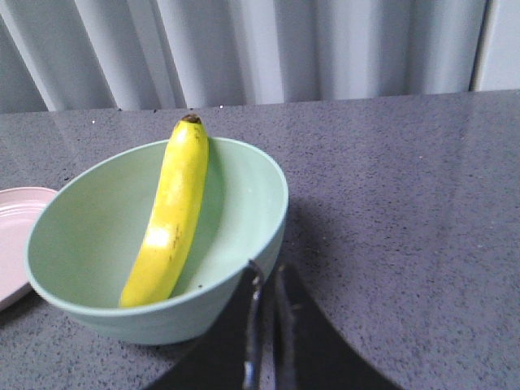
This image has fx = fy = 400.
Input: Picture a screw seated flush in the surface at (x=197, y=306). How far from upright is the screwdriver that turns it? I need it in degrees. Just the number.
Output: 78
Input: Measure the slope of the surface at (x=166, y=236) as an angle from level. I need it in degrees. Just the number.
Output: 31
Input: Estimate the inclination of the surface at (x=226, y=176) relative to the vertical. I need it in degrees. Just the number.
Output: 17
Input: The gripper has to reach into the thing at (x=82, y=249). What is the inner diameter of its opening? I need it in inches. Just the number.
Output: 7.3
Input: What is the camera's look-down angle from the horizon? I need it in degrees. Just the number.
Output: 38
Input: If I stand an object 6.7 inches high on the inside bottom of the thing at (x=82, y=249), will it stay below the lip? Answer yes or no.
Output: No.
